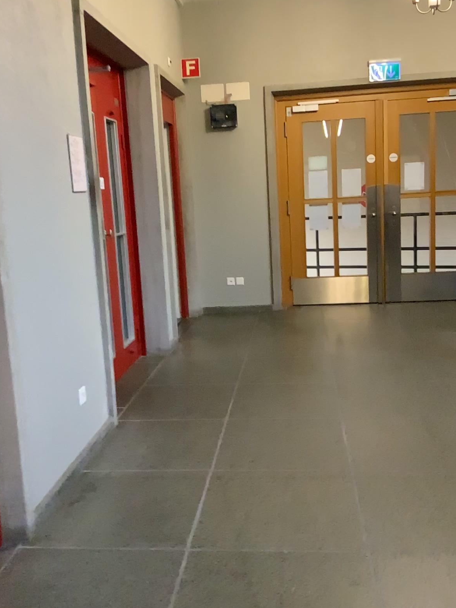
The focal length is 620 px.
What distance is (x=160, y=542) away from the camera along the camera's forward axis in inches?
99.1

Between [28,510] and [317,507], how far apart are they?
122 centimetres

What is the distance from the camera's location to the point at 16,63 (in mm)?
2595

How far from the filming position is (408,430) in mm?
3464

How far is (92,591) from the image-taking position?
223cm

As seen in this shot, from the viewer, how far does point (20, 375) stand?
8.32 feet

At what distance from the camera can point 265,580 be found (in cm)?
225

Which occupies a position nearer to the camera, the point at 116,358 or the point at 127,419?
the point at 127,419

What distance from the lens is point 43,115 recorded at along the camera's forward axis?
9.41 ft

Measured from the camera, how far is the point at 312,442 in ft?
11.1

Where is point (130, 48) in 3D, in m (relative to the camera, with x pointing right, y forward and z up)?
(-0.71, 4.49, 1.88)

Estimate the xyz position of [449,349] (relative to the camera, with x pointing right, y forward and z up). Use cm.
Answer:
(175, 491, -36)

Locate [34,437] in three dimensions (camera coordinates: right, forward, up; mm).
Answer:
(-826, 2696, -566)

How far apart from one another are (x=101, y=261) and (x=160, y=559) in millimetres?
1987

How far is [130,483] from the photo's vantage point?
303 cm

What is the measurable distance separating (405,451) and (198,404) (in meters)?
1.37

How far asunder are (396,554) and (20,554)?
1453 mm

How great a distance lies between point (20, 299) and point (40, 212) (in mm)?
477

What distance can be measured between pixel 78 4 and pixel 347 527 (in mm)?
3032
